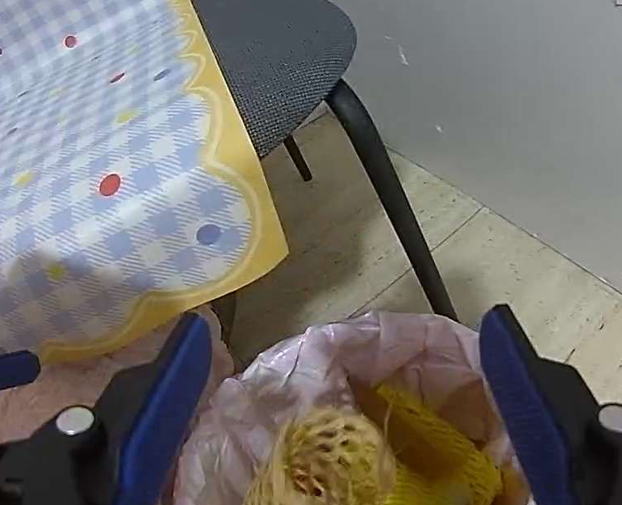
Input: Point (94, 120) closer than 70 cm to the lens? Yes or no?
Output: Yes.
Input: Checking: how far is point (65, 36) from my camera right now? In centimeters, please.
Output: Its depth is about 52.9 cm.
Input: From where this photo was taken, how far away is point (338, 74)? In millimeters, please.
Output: Point (338, 74) sits about 308 mm away.
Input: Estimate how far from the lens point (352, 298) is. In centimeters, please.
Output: It's 75.9 cm away.
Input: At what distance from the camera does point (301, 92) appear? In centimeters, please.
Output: Approximately 29.9 cm.
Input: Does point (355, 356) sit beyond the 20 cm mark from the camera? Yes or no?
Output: Yes.
